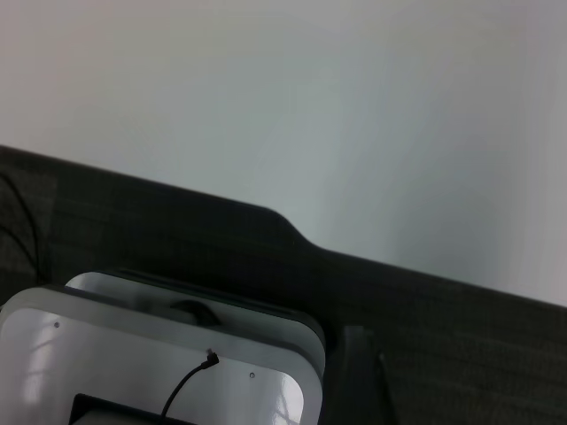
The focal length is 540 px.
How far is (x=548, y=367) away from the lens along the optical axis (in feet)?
3.372

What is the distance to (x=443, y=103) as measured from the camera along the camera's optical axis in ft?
1.552

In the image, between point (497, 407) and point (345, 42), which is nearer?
point (345, 42)

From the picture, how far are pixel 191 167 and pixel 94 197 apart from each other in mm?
650

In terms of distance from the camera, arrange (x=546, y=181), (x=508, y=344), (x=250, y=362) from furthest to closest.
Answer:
(x=508, y=344) → (x=250, y=362) → (x=546, y=181)

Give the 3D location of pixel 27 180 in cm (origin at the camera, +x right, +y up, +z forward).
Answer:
(-50.6, 7.4, 109.5)

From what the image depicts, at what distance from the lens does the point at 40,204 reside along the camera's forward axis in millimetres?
1095

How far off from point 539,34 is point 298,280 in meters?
0.677

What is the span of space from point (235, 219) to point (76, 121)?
1.842 ft

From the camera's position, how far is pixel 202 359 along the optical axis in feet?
1.812

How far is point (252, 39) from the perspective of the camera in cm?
49.0

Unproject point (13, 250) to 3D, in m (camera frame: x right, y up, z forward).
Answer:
(-0.538, -0.067, 1.106)

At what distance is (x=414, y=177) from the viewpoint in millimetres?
479

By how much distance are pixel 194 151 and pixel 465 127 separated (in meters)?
0.243

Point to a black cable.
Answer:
(184, 381)

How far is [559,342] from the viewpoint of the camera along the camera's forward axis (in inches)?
40.35

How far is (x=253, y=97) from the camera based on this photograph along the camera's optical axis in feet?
1.615

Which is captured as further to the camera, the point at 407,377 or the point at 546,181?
the point at 407,377
